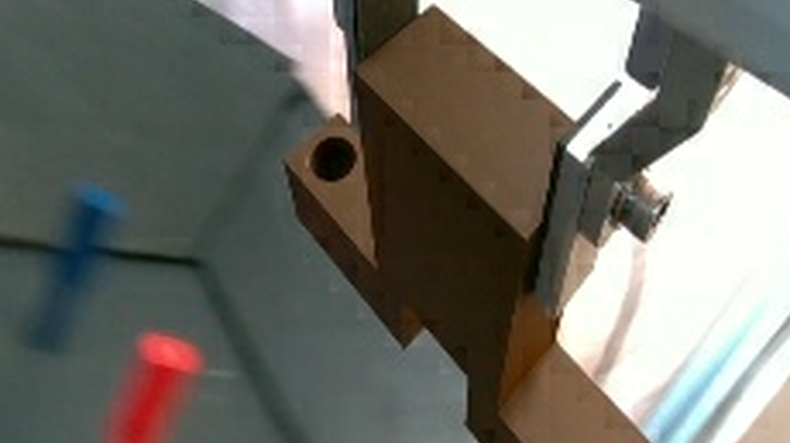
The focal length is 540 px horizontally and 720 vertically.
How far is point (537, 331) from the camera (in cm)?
16.5
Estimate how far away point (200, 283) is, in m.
0.55
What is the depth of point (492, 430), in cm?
18.9
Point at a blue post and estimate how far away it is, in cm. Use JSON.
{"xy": [97, 211], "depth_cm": 34.7}
